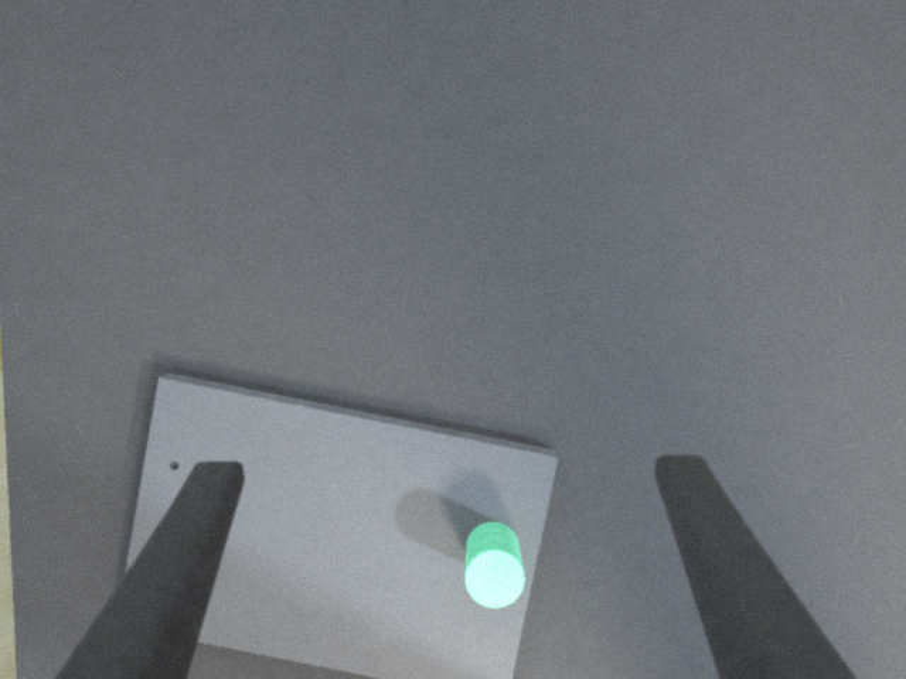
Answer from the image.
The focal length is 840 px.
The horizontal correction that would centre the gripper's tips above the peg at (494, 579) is 12 cm.
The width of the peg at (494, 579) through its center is 3 cm.
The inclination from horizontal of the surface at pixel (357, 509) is 0 deg.
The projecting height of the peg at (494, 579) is 5 cm.
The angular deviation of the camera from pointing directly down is 4 deg.
